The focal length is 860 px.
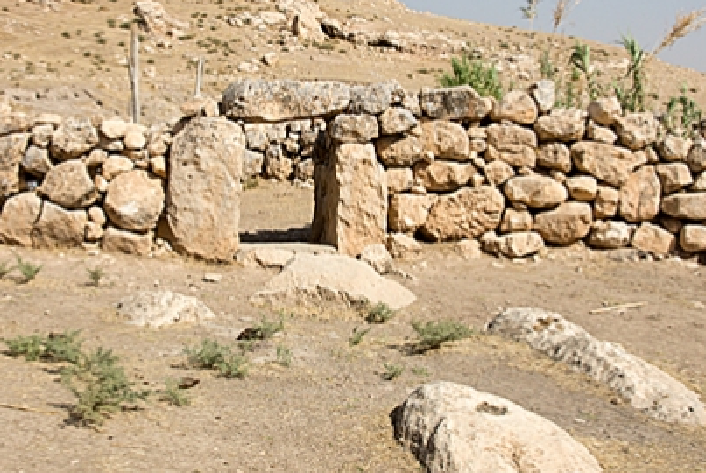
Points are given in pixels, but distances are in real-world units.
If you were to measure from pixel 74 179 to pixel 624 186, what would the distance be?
622cm

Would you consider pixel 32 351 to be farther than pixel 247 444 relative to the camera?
Yes

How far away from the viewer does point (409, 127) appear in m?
9.68

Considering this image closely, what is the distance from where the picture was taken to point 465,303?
849 cm

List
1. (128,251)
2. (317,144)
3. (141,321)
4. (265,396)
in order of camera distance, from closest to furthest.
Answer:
1. (265,396)
2. (141,321)
3. (128,251)
4. (317,144)

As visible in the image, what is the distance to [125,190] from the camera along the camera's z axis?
9.09 m

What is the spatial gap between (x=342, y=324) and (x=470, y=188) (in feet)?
10.8

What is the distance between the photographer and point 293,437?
15.8 feet

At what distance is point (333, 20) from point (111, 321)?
2636 cm

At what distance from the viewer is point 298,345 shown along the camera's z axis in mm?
6599

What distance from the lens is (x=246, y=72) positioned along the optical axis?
24027 millimetres

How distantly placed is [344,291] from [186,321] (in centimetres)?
154

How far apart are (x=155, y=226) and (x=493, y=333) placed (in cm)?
405

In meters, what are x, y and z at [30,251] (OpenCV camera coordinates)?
(-3.40, 0.16, 9.01)

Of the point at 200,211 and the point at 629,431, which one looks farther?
the point at 200,211

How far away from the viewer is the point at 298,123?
1510cm

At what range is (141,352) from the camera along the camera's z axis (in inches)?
242

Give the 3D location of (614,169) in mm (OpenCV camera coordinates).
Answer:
(3031, -788, 10120)

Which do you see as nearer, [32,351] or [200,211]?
[32,351]

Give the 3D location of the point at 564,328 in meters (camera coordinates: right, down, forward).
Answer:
(1.63, 0.70, 6.73)

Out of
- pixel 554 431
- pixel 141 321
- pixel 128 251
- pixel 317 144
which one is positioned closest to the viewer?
pixel 554 431

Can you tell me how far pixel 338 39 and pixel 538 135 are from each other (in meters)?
21.4

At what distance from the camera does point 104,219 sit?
919 cm
